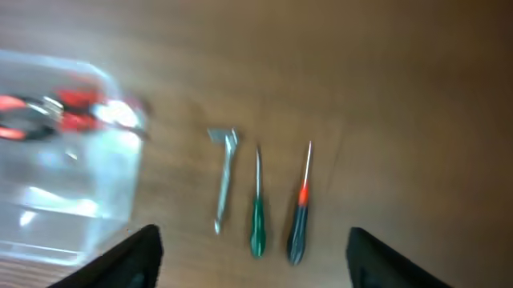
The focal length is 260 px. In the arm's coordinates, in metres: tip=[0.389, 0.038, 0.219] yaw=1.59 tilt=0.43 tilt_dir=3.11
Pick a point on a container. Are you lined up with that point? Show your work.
Container: pixel (68, 171)
Going straight down, the gripper lands at: (250, 171)
Error right in the picture ≈ -0.235 m
Error up in the picture ≈ -0.001 m
Picture right, in the arm's axes = (cos(yaw), sin(yaw)) = (cos(1.59), sin(1.59)) = (-0.019, 1.000)
Picture up, in the arm's axes = (-sin(yaw), cos(yaw)) = (-1.000, -0.019)
Move = error right × picture right + error up × picture up = -0.235 × (-0.019, 1.000) + (-0.001) × (-1.000, -0.019) = (0.005, -0.235) m
New position = tip + move = (0.389, 0.038) + (0.005, -0.235) = (0.394, -0.197) m
Length of the move = √(0.005² + (-0.235)²) = 0.235 m
Lined up (within 0.02 m)? 0.235 ≥ 0.02, so no
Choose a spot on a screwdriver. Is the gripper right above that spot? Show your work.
Screwdriver: pixel (257, 239)
Going straight down, the gripper lands at: (250, 171)
Error right in the picture ≈ 0.008 m
Error up in the picture ≈ -0.080 m
Picture right, in the arm's axes = (cos(yaw), sin(yaw)) = (cos(1.59), sin(1.59)) = (-0.019, 1.000)
Picture up, in the arm's axes = (-sin(yaw), cos(yaw)) = (-1.000, -0.019)
Move = error right × picture right + error up × picture up = 0.008 × (-0.019, 1.000) + (-0.080) × (-1.000, -0.019) = (0.080, 0.010) m
New position = tip + move = (0.389, 0.038) + (0.080, 0.010) = (0.469, 0.048) m
Length of the move = √(0.080² + 0.010²) = 0.081 m
Lined up (within 0.02 m)? 0.081 ≥ 0.02, so no
